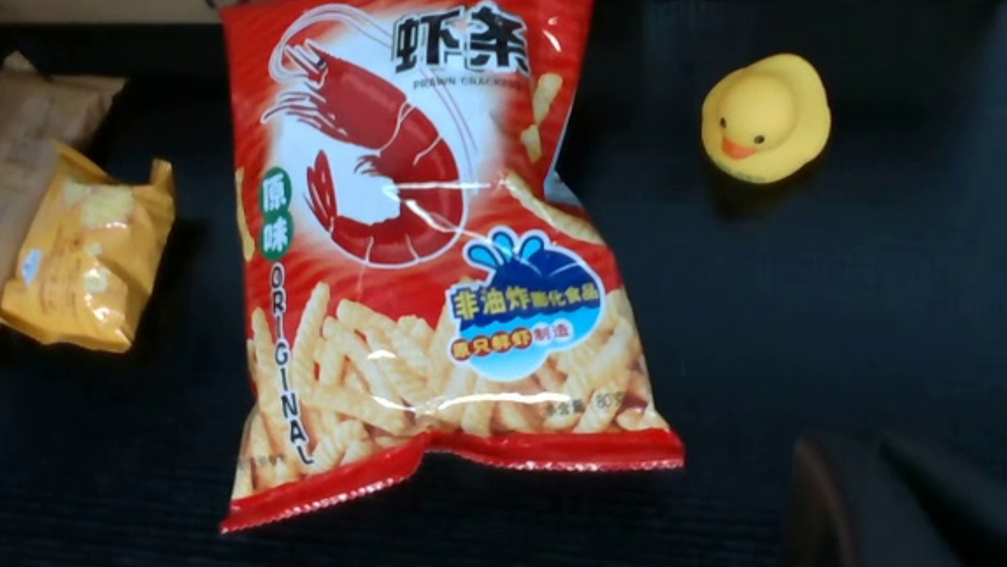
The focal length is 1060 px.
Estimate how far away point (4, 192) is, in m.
0.463
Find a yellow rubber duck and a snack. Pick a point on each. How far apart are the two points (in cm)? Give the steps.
Yellow rubber duck: at (767, 116), depth ≈ 39.5 cm
Snack: at (81, 287), depth ≈ 42.2 cm
Difference across the image ≈ 27.0 cm
Depth difference = 42.2 − 39.5 = 2.7 cm
Straight-line distance = √(difference across the image² + depth difference²) = √(27.0² + 2.7²) = 27.1 cm
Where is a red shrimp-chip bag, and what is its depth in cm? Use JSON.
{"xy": [439, 304], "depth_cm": 35.3}
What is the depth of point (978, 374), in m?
0.379
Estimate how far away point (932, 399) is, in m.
0.377
